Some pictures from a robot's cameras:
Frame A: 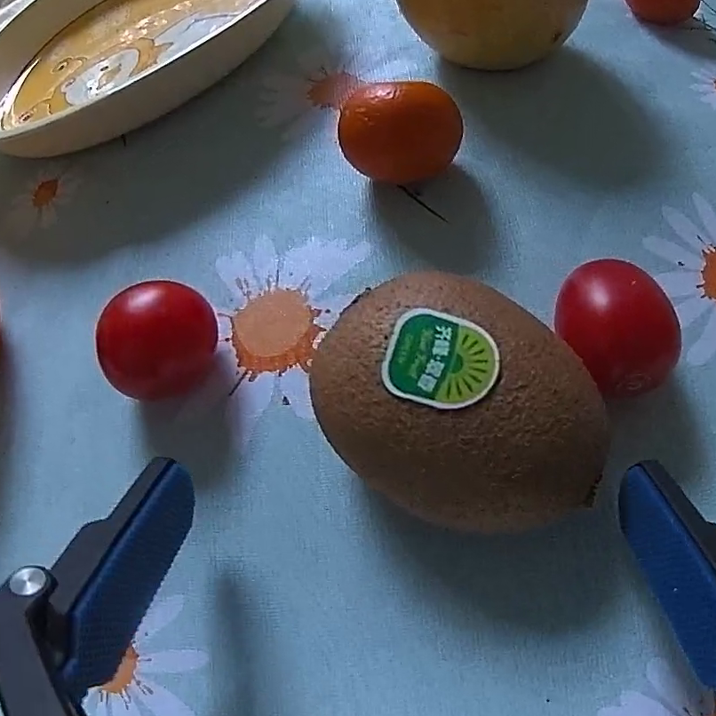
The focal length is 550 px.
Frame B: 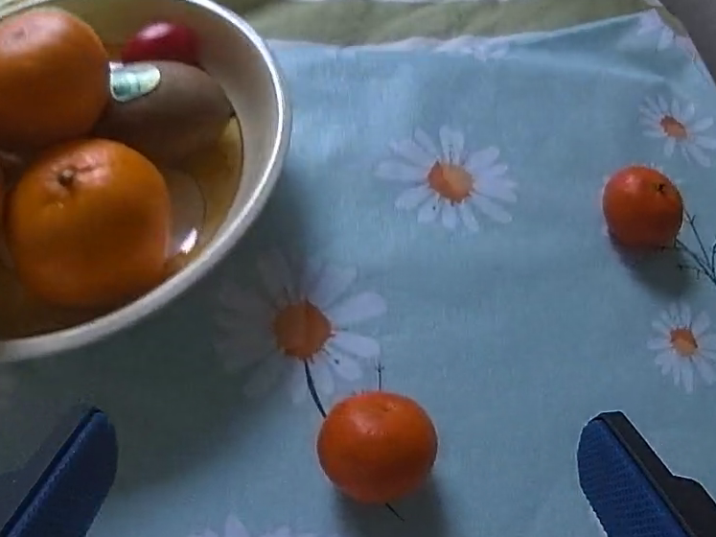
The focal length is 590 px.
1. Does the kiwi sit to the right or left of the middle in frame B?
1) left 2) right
1
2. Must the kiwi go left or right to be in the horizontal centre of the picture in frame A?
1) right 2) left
2
